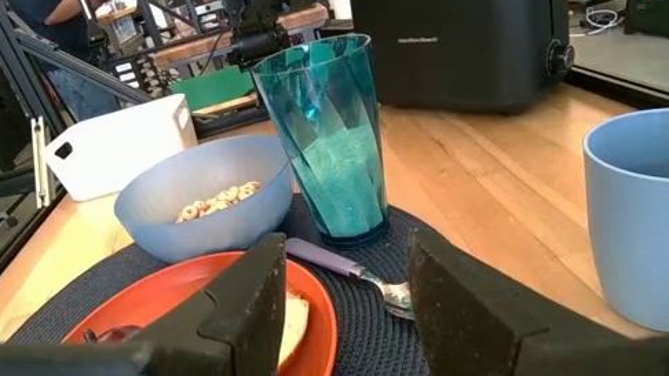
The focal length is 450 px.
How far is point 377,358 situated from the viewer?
0.883 feet

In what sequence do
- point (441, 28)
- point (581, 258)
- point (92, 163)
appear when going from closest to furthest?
point (581, 258), point (441, 28), point (92, 163)

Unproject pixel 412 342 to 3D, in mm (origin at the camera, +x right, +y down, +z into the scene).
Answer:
(46, 93, 275)

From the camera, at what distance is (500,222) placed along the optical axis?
0.363 meters

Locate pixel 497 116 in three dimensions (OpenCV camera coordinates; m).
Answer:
(0.190, -0.084, 0.538)

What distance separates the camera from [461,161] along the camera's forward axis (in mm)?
465

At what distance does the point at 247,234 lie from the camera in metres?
0.362

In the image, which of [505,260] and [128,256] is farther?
[128,256]

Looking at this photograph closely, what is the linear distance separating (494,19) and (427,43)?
8.4cm

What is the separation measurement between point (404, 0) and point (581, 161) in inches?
10.44

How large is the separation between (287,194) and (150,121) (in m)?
0.399

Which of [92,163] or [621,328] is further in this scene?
[92,163]

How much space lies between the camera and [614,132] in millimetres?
254

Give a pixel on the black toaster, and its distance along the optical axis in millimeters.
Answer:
(465, 19), 490 millimeters

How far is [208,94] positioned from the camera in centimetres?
191.5

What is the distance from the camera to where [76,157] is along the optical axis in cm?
59.0

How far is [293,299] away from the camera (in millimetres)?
296

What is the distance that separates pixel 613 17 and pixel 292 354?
4038mm
